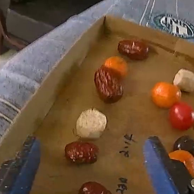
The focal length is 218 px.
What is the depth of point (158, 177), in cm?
9.3
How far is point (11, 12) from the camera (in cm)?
116.1
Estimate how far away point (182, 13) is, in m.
0.546
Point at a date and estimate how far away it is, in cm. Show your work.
Pixel: (81, 152)
Endpoints: (64, 152), (98, 152)
Size in the image = 98 - 64 = 34 px
Real size ≈ 2.9 cm
Depth = focal length × real size / size in the image = 218 × 2.9 / 34 = 18.6 cm
